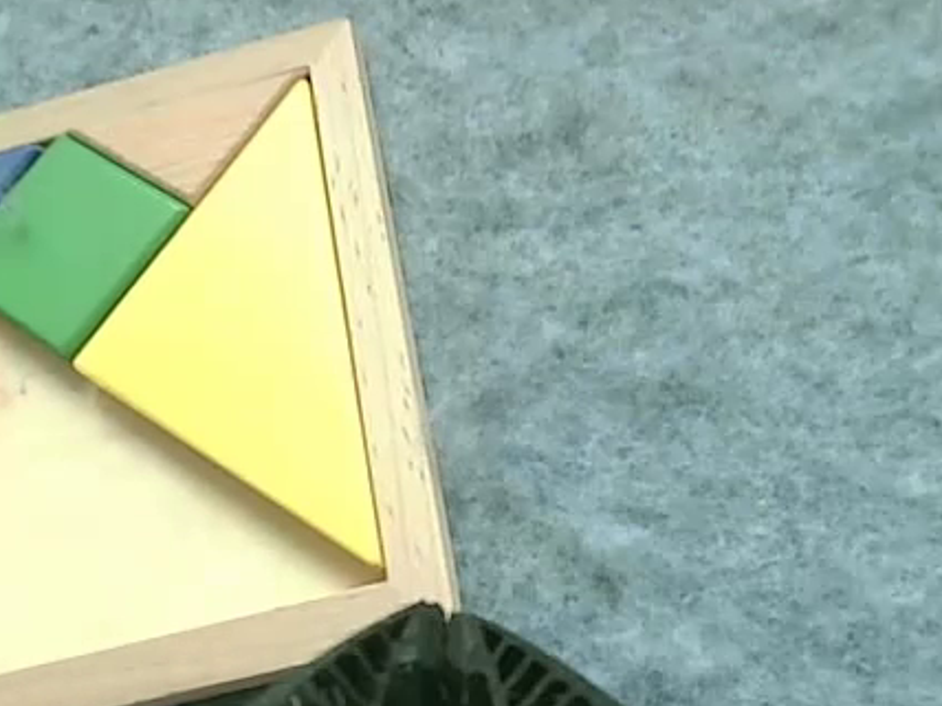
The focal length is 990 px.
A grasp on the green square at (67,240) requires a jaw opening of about 3.4 cm.
